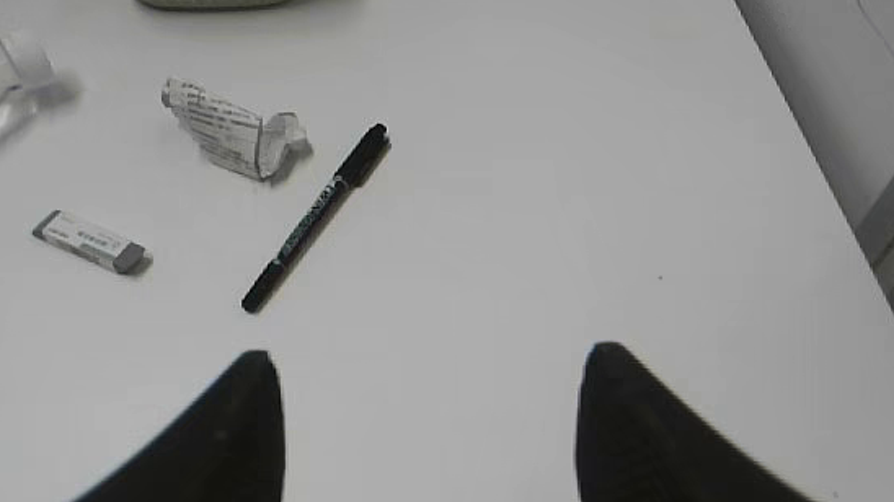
Estimate the distance from the camera to the black pen. [centimetres] Return JSON.
Answer: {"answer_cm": 43.9}
For the next grasp on the black pen, shift left or shift right? Return JSON.
Answer: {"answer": "left"}
